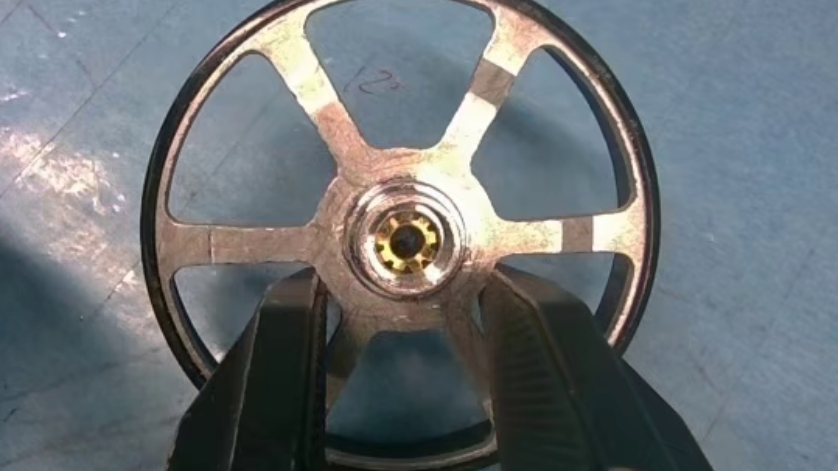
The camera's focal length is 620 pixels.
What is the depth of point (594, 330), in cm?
7.5
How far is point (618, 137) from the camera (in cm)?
9.6
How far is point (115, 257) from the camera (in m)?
0.134
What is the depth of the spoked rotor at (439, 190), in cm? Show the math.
Physical size ≈ 8.0 cm
Endpoints: (146, 179), (656, 199)
Apparent size = √((656 − 146)² + (199 − 179)²) = 510 px
Depth = focal length × physical size / apparent size = 620 × 8.0 / 510 = 9.7 cm
